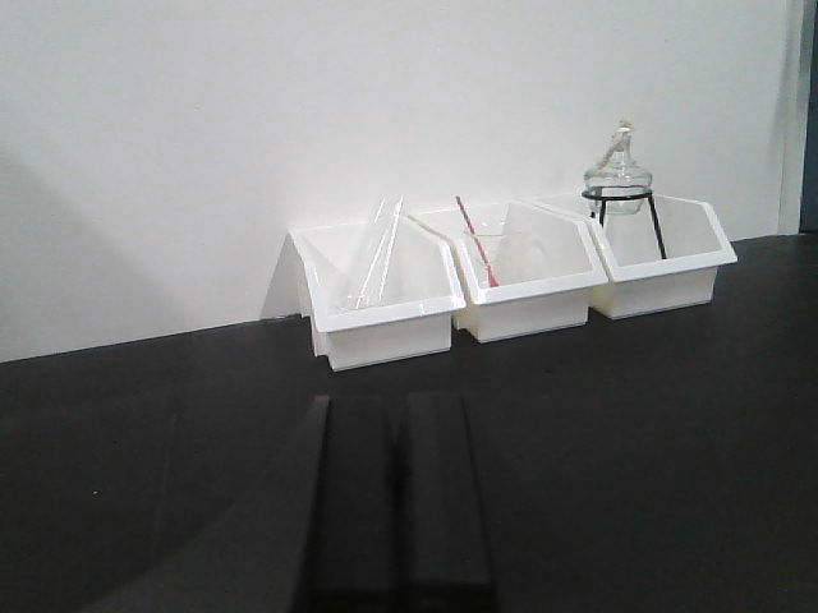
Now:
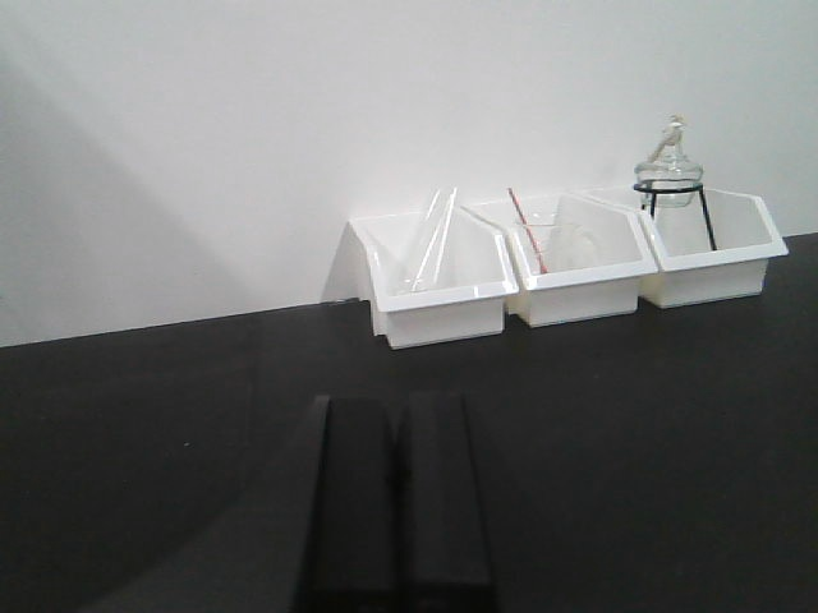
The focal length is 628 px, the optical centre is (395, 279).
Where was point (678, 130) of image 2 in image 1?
[626, 136]
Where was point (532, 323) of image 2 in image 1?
[481, 339]
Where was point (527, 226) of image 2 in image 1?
[475, 236]
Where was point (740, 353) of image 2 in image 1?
[694, 367]
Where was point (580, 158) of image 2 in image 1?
[528, 165]
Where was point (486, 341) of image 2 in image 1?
[433, 359]
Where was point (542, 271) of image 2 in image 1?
[491, 283]
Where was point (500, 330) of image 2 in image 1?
[448, 347]
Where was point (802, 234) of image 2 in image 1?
[750, 238]
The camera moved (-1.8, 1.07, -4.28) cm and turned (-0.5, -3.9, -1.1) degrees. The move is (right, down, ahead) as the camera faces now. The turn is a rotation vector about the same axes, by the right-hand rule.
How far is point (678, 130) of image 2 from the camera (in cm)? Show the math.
Same point in image 1: (626, 136)
Lens distortion: small
Corrected for the turn = (626, 136) rotated by (0.5, 3.9, 1.1) degrees = (679, 131)
Parallax in x = 679 − 678 = 1 px, too small to triangulate
Depth by eye ≈ 75.7 cm
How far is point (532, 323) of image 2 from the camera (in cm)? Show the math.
Same point in image 1: (481, 339)
Lens distortion: small
Corrected for the turn = (481, 339) rotated by (0.5, 3.9, 1.1) degrees = (524, 336)
Parallax in y = 336 − 323 = 13 px
Pixels from centre = 336 − 279 = 57 px
Depth = (focal length × move down − pixels from centre × move ahead) / parallax = (628 × 1.07 − 57 × (-4.28)) / 13 = (671.96 − (-243.96)) / 13 = 915.92 / 13 = 70.5 cm
